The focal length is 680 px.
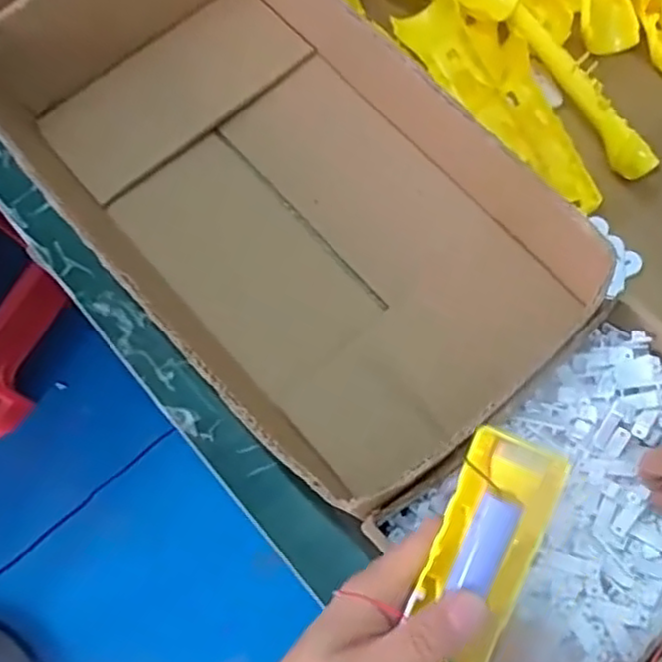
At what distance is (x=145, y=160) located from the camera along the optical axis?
55.4 centimetres

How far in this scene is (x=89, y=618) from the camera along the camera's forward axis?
123.3 cm

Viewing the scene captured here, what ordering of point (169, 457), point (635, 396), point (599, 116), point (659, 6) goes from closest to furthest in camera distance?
point (635, 396)
point (599, 116)
point (659, 6)
point (169, 457)

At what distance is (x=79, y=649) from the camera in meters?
1.25

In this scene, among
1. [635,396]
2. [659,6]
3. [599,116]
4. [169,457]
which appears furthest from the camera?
[169,457]

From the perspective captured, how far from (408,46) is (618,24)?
0.579 ft

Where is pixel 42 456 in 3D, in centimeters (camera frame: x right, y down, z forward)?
(-52.8, 24.6, 143.4)

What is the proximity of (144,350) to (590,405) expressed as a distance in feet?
1.02

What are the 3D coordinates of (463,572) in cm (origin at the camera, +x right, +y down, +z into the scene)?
(5.7, 10.2, 27.5)

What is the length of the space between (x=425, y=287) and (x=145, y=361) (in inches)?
8.00

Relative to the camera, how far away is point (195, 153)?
552mm

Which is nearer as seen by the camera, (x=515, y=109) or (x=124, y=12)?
(x=515, y=109)

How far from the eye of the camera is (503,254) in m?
0.44

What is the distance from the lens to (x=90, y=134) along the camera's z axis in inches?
22.46

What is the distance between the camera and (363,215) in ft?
1.66

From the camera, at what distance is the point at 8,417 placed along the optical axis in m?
1.33

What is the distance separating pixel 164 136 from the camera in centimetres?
55.9

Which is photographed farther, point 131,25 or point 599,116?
point 131,25

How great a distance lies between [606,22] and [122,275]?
42.0 centimetres

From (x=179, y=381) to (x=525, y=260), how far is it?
250 millimetres

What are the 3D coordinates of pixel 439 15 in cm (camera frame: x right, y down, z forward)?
(8.7, -23.7, 52.4)

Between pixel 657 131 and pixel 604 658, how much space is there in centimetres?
41.0
